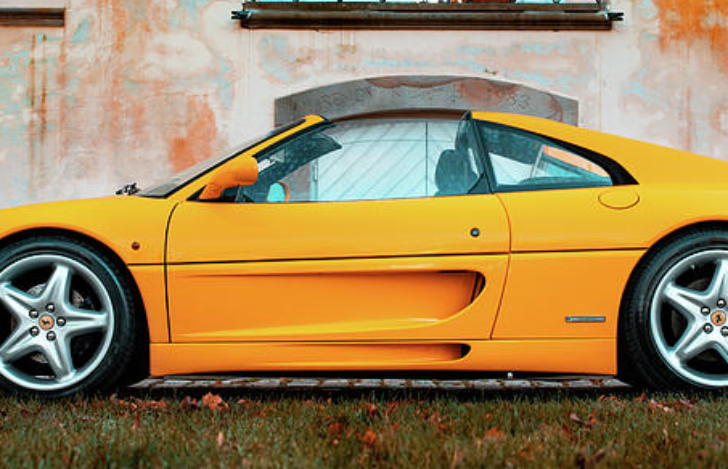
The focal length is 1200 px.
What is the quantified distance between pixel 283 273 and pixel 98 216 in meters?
0.85

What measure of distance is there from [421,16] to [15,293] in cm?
400

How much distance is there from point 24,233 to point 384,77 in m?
3.58

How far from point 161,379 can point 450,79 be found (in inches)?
117

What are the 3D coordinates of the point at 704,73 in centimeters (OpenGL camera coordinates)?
(234, 111, -818)

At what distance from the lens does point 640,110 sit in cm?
820

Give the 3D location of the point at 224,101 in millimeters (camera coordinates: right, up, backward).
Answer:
(-953, 904, -8178)

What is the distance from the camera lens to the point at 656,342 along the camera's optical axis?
16.7ft

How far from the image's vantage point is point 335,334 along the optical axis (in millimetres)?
5052

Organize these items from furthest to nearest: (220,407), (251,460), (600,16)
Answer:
(600,16)
(220,407)
(251,460)

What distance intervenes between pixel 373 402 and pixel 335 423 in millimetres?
778

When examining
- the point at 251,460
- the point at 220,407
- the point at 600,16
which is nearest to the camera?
the point at 251,460

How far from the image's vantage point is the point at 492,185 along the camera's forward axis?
5.30m

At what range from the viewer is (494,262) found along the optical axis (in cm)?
506

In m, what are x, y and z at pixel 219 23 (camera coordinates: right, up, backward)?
(-0.99, 1.44, -8.19)

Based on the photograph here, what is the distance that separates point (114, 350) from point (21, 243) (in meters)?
0.65

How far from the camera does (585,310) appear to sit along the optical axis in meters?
5.11

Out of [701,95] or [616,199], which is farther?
[701,95]

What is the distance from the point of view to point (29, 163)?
8134 millimetres

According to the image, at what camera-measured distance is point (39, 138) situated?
321 inches

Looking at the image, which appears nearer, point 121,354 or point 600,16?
point 121,354

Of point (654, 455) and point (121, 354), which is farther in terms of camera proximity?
point (121, 354)

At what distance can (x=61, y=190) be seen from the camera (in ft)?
26.7
